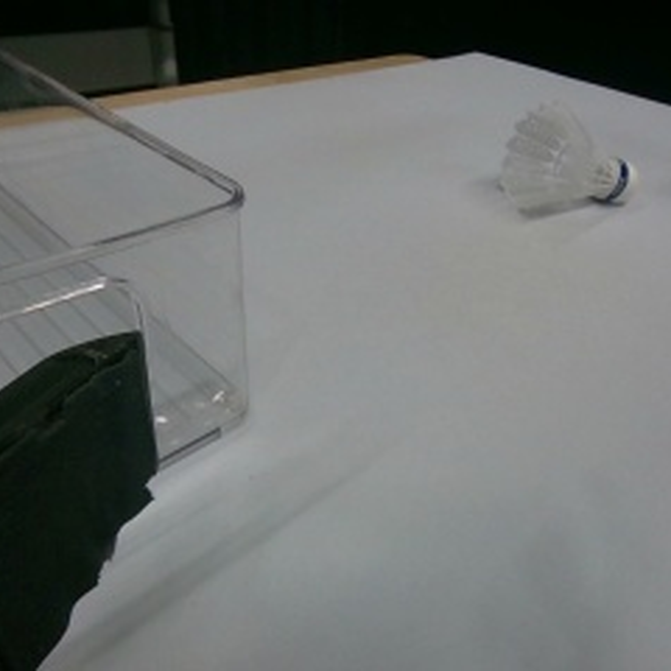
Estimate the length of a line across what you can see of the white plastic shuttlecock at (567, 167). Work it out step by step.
True span: about 5.6 cm
Endpoints: (564, 106), (570, 203)
Apparent span = sqrt((570 - 564)^2 + (203 - 106)^2) = 97 px
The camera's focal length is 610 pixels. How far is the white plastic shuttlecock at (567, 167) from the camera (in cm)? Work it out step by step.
Distance = focal length * true span / apparent span = 610 * 5.6 / 97 = 35.2 cm
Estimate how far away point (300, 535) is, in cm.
16.9
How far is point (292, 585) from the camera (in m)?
0.157
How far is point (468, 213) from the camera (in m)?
0.347
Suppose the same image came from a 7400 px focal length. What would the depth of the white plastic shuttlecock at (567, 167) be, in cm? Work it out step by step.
Distance = focal length * true span / apparent span = 7400 * 5.6 / 97 = 427.2 cm
